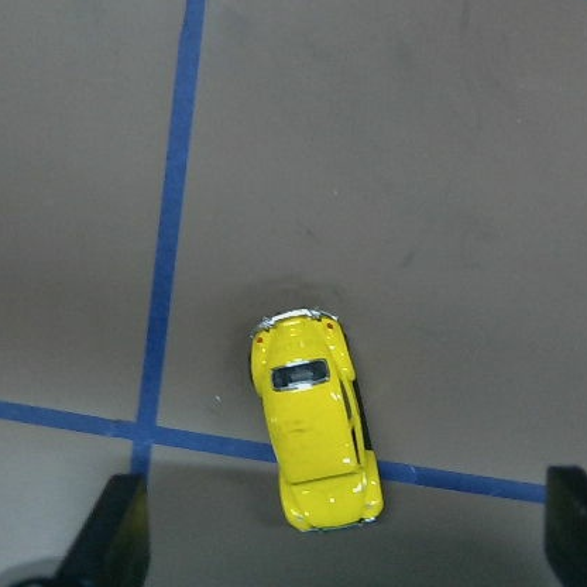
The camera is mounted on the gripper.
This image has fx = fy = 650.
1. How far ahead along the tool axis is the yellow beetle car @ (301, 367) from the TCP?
13.1cm
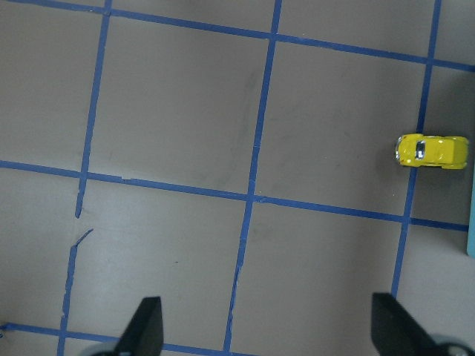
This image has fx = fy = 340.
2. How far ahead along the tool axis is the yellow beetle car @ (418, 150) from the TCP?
33.1cm
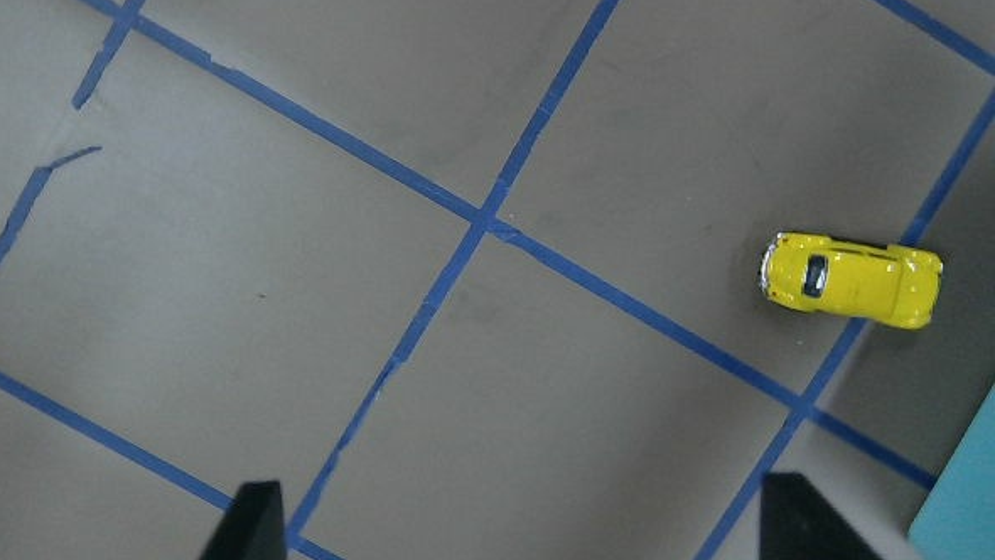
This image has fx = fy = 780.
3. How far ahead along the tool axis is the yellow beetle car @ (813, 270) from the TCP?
30.1cm
